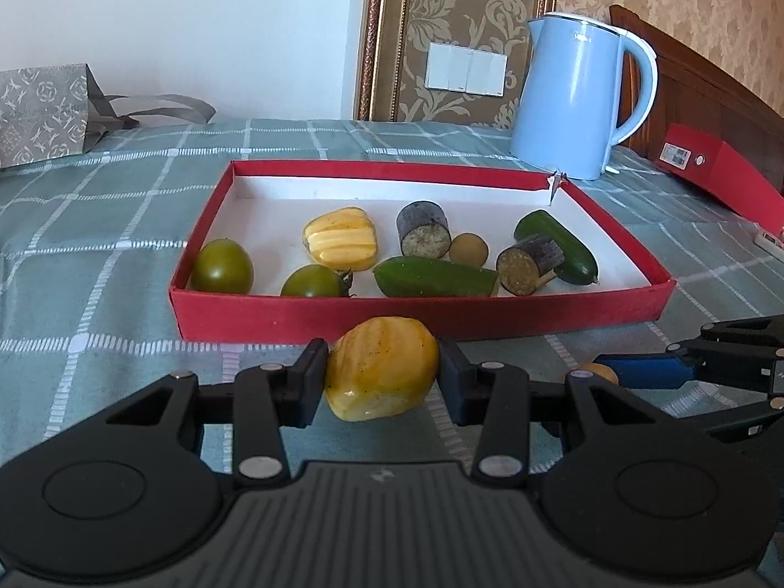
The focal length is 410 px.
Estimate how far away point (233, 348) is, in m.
0.19
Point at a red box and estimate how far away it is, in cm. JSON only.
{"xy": [725, 174], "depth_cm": 51.6}
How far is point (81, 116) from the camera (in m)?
0.39
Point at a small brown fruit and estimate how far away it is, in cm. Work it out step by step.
Position in the image: (468, 249)
Edges: (450, 245), (489, 253)
Apparent span = √((489 - 450)² + (253 - 245)²) = 40 px
Actual span ≈ 2.7 cm
Depth = focal length · actual span / apparent span = 410 · 2.7 / 40 = 27.7 cm
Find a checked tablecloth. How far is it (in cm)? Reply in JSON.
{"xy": [58, 268], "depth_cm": 22.1}
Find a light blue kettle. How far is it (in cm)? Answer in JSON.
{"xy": [577, 95], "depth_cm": 48.8}
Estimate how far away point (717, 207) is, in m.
0.56
